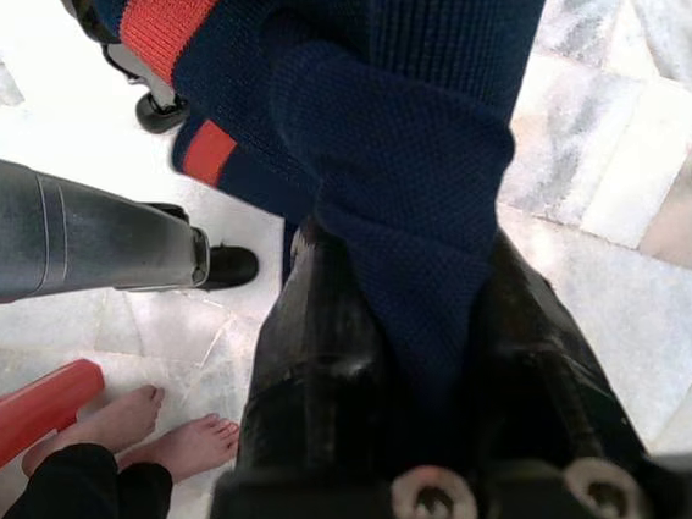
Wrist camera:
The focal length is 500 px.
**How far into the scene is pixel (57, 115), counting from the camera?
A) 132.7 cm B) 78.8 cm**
B

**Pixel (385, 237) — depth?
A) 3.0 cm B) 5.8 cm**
B

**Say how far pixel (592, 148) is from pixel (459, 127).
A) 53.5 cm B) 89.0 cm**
B

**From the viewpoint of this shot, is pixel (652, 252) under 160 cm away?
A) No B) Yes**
B

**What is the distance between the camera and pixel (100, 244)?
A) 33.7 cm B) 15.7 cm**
A

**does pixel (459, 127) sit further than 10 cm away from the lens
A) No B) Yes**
A

